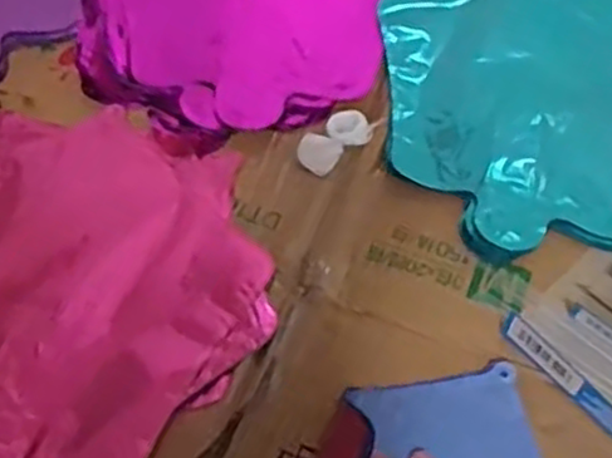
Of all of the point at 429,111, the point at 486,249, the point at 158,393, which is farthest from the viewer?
the point at 429,111

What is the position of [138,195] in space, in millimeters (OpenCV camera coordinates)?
(-103, -21, 538)

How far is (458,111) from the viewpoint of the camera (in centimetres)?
57.7

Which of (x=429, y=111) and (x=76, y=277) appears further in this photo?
(x=429, y=111)

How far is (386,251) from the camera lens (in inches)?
20.76

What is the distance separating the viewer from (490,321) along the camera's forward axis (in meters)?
0.501

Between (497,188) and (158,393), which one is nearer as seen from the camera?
(158,393)

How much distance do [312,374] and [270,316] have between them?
41 mm

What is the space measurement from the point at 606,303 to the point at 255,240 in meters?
0.214

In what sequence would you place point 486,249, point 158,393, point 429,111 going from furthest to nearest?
point 429,111
point 486,249
point 158,393

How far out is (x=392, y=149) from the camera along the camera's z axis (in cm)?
55.7

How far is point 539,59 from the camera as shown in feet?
1.966

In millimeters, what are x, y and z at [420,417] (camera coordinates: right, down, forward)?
(63, 103, 465)

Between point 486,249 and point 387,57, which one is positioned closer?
point 486,249

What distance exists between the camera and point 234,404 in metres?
0.476

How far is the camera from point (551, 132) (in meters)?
0.566

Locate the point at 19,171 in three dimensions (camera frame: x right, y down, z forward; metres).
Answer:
(-0.179, -0.036, 0.548)

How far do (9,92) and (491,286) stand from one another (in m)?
0.348

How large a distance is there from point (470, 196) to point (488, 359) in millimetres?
108

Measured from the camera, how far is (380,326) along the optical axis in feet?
1.640

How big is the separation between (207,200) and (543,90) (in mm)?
241

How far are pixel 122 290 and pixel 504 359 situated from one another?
0.728 feet

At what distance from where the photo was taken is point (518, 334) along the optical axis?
0.478 m
